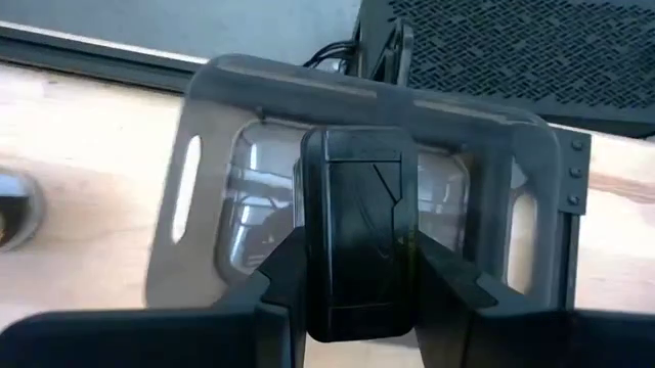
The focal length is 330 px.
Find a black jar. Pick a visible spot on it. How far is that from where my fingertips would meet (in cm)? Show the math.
Where the fingertips would meet: at (360, 242), depth ~ 10.9 cm
Black jar: at (358, 245), depth ~ 8.6 cm
Ahead = object depth - fingertip depth = 8.6 - 10.9 = -2.3 cm
Right of the fingertips ~ -0.3 cm
Down from the fingertips ~ -0.3 cm
Total distance = sqrt(ahead**2 + right**2 + down**2) = sqrt((-2.3)**2 + (-0.3)**2 + (-0.3)**2) = 2.3 cm
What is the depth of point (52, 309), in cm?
21.9
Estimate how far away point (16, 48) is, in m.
0.218
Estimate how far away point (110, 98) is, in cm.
23.4
